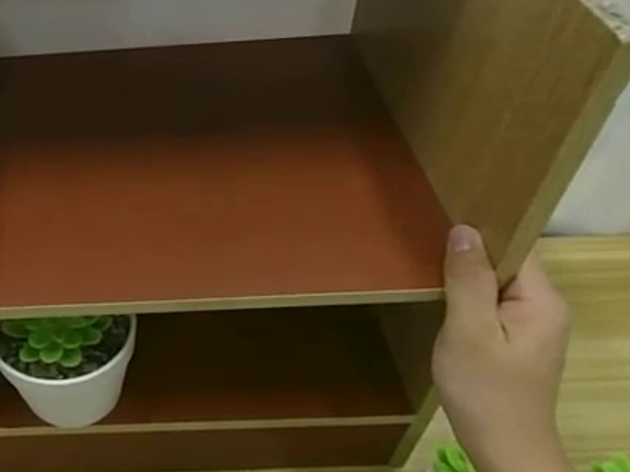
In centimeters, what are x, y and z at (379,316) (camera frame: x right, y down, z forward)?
(4.2, 6.2, 57.5)

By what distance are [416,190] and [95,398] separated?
25.0cm

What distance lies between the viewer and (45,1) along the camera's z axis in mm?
493

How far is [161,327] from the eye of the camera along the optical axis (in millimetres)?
499

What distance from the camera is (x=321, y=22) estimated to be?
1.849 ft

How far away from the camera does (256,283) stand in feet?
1.345

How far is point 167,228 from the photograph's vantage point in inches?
16.64

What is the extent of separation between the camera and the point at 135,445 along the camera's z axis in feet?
1.720

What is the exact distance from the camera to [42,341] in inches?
16.08

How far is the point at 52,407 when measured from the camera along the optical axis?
1.571 ft

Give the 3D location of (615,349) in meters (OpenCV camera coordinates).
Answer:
(0.223, 0.096, 0.705)

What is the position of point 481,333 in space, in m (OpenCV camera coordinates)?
(0.074, 0.050, 0.403)

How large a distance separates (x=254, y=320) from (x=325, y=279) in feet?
0.421

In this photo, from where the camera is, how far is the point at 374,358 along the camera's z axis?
1.884 ft
